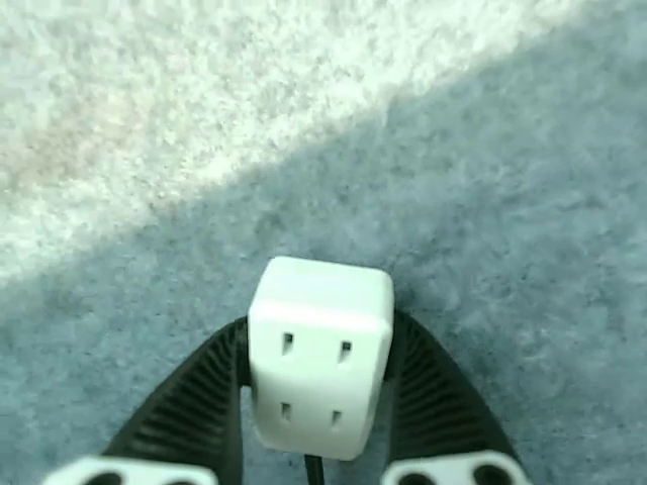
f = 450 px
For my lab report, what is the width of the outlet socket @ x=322, y=303 (cm)? 3.1 centimeters
What's the distance to the outlet socket @ x=322, y=303 from the camera position (cm)? 9.9 centimeters
What is the length of the outlet socket @ x=322, y=303 at its widest or tallest, whichever is longer (cm)? 4.9 centimeters
